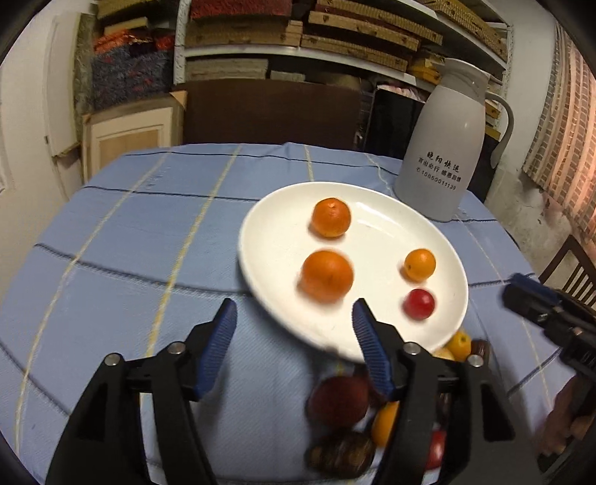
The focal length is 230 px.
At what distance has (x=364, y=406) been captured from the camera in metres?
0.119

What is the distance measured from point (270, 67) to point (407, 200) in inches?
37.31

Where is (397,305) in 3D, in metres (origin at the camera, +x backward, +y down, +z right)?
(-0.214, 0.063, 0.101)

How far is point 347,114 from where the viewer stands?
974 millimetres

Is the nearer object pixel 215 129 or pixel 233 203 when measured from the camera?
pixel 233 203

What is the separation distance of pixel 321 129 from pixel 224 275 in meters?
0.987

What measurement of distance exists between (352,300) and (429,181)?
0.267 meters

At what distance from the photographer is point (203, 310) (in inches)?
7.42

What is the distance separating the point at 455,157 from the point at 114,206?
552 millimetres

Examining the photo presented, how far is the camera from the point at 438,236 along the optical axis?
10.67 inches

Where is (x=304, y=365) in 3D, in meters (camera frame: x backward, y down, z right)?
(-0.165, 0.097, 0.005)

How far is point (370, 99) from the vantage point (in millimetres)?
939

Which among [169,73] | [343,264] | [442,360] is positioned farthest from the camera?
[169,73]

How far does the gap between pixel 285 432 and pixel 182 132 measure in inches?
45.37

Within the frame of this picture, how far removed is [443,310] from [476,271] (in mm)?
151

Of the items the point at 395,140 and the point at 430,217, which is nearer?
the point at 430,217

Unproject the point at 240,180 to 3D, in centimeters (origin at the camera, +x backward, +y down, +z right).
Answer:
(-37.3, -10.5, -9.7)

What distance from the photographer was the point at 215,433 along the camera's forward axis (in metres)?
0.112

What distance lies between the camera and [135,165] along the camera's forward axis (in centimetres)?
38.6

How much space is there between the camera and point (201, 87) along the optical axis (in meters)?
0.813

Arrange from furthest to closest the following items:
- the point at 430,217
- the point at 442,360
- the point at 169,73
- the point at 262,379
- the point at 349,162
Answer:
the point at 169,73 → the point at 349,162 → the point at 430,217 → the point at 262,379 → the point at 442,360

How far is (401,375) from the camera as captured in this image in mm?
64

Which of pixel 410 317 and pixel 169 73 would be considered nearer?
pixel 410 317
